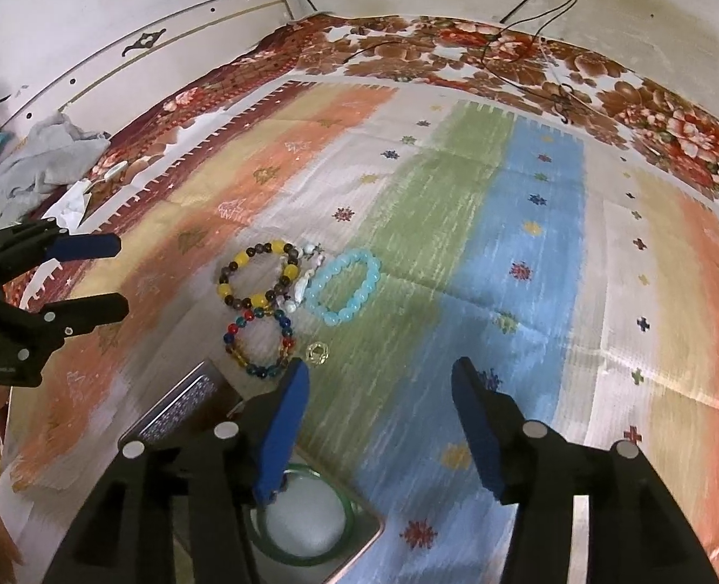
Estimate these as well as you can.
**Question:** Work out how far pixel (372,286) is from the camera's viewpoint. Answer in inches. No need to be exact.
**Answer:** About 11 in.

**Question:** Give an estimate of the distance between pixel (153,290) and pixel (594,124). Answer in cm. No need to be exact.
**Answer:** About 75 cm.

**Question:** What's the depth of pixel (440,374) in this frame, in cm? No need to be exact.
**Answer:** About 23 cm.

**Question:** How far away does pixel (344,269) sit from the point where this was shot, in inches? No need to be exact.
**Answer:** About 12 in.

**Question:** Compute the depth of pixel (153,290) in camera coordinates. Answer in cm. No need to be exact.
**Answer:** About 30 cm.

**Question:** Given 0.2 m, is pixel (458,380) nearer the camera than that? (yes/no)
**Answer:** Yes.

